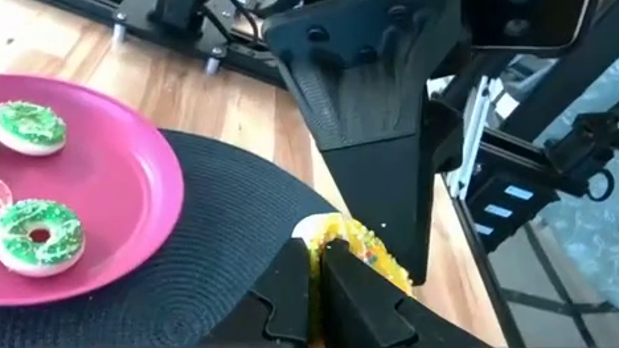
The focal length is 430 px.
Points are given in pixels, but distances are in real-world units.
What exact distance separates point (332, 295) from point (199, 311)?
228mm

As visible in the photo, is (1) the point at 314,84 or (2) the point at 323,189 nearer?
(1) the point at 314,84

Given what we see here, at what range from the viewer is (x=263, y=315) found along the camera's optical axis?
66 mm

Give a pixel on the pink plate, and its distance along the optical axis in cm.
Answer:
(154,199), 32.2 cm

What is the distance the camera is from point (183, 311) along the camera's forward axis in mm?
282

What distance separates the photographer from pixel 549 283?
2.01 metres

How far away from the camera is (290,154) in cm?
46.4

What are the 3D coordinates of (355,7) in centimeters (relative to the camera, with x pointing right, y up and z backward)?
(1.4, 5.0, -13.3)

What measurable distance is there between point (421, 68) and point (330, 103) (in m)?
0.03

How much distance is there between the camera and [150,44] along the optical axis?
504 millimetres

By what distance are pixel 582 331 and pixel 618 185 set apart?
0.81 meters

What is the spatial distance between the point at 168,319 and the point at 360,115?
8.00 inches

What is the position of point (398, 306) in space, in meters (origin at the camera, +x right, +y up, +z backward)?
(0.015, -0.022, -0.071)

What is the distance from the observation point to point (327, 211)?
41.4 centimetres

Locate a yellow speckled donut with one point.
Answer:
[356, 250]

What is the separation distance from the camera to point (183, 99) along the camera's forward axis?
0.45 metres

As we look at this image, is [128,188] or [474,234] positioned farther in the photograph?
[474,234]

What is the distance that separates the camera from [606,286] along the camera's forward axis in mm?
2144
